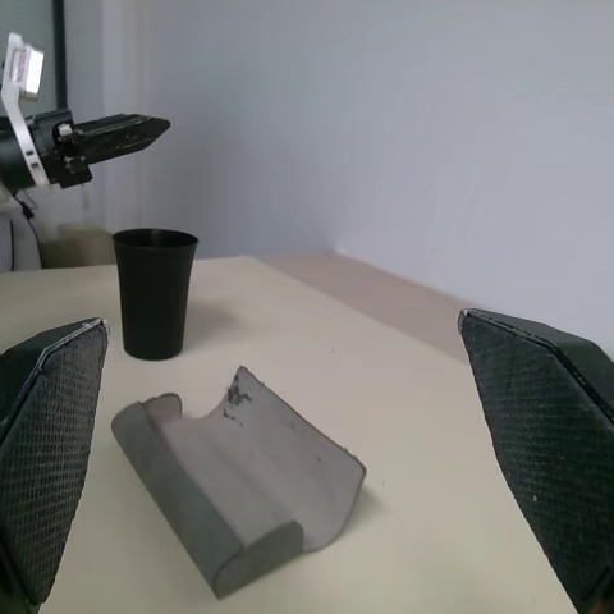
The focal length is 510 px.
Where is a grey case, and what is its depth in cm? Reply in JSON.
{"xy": [239, 481], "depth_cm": 33.4}
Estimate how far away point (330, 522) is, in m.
0.303
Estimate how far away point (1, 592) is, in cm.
6.3
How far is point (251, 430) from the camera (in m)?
0.378
